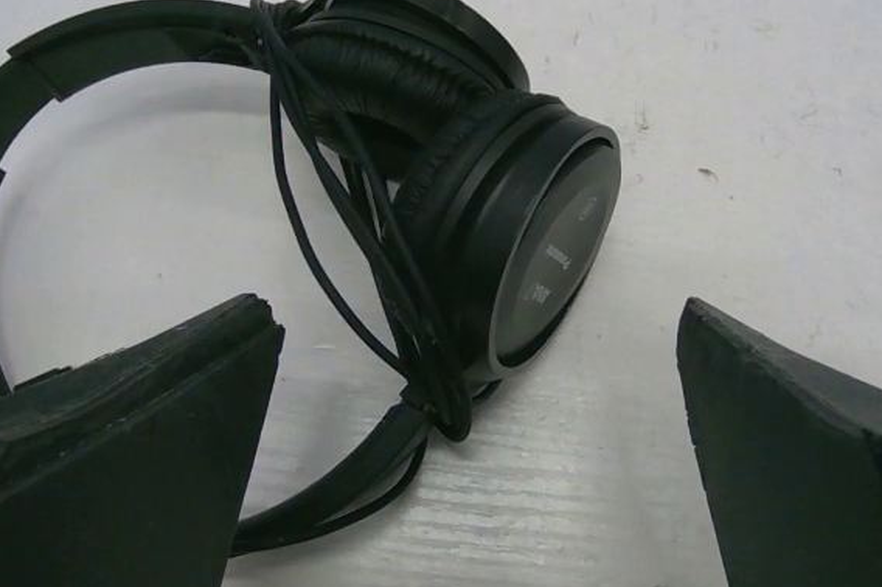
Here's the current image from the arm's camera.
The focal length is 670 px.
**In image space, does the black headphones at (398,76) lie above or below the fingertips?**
above

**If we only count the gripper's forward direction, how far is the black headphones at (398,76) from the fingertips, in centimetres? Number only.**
5.0

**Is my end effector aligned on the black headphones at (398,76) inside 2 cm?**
no

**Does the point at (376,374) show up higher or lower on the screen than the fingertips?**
lower

